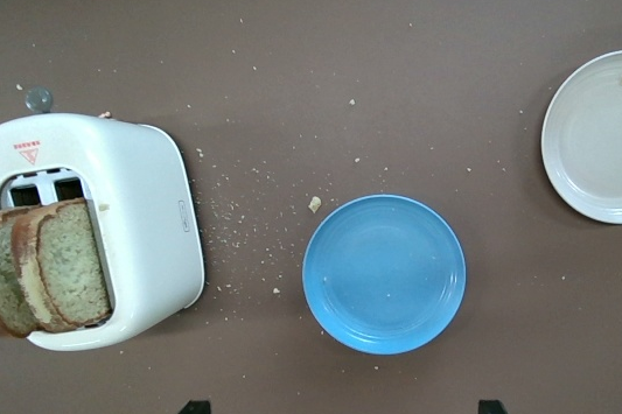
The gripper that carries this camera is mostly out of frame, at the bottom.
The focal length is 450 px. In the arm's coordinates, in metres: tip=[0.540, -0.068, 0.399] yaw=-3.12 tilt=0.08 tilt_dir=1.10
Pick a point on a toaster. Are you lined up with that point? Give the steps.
Toaster: pixel (126, 167)
Where the gripper would land: (379, 238)
Error right in the picture ≈ -0.236 m
Error up in the picture ≈ 0.091 m
Picture right, in the arm's axes = (cos(yaw), sin(yaw)) = (cos(-3.12), sin(-3.12)) = (-1.000, -0.022)
Picture up, in the arm's axes = (-sin(yaw), cos(yaw)) = (0.022, -1.000)
Move = error right · picture right + error up · picture up = -0.236 · (-1.000, -0.022) + 0.091 · (0.022, -1.000) = (0.238, -0.086) m
Goal = tip + move = (0.540, -0.068) + (0.238, -0.086) = (0.778, -0.154) m
Distance to move = √(0.238² + (-0.086)²) = 0.253 m
Lined up (within 0.02 m)? 0.253 ≥ 0.02, so no
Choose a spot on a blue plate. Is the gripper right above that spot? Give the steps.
Blue plate: pixel (385, 258)
Where the gripper would land: (379, 238)
Error right in the picture ≈ 0.007 m
Error up in the picture ≈ -0.026 m
Picture right, in the arm's axes = (cos(yaw), sin(yaw)) = (cos(-3.12), sin(-3.12)) = (-1.000, -0.022)
Picture up, in the arm's axes = (-sin(yaw), cos(yaw)) = (0.022, -1.000)
Move = error right · picture right + error up · picture up = 0.007 · (-1.000, -0.022) + (-0.026) · (0.022, -1.000) = (-0.008, 0.026) m
Goal = tip + move = (0.540, -0.068) + (-0.008, 0.026) = (0.532, -0.042) m
Distance to move = √((-0.008)² + 0.026²) = 0.027 m
Lined up (within 0.02 m)? 0.027 ≥ 0.02, so no
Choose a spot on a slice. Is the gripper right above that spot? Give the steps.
Slice: pixel (53, 245)
Where the gripper would land: (379, 238)
Error right in the picture ≈ -0.258 m
Error up in the picture ≈ 0.030 m
Picture right, in the arm's axes = (cos(yaw), sin(yaw)) = (cos(-3.12), sin(-3.12)) = (-1.000, -0.022)
Picture up, in the arm's axes = (-sin(yaw), cos(yaw)) = (0.022, -1.000)
Move = error right · picture right + error up · picture up = -0.258 · (-1.000, -0.022) + 0.030 · (0.022, -1.000) = (0.259, -0.024) m
Goal = tip + move = (0.540, -0.068) + (0.259, -0.024) = (0.799, -0.092) m
Distance to move = √(0.259² + (-0.024)²) = 0.260 m
Lined up (within 0.02 m)? 0.260 ≥ 0.02, so no
